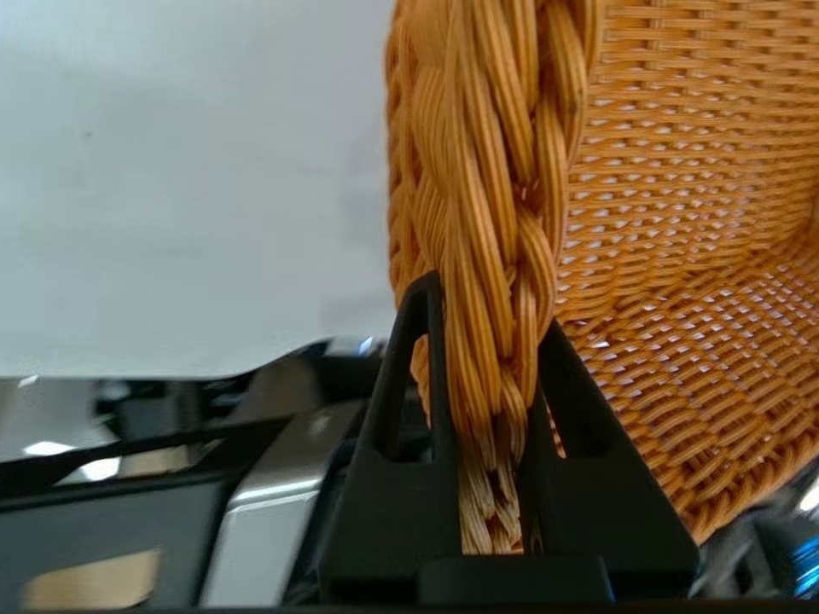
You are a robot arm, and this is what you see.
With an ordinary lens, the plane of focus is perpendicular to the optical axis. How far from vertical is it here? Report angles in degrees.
47°.
